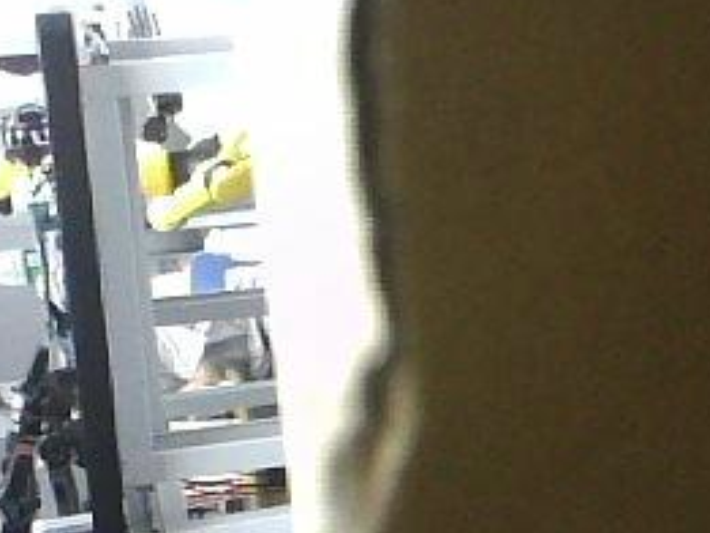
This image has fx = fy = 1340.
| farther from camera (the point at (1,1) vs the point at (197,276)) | point at (1,1) |
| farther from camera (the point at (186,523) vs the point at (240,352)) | point at (240,352) |
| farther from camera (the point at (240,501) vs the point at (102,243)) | point at (240,501) |
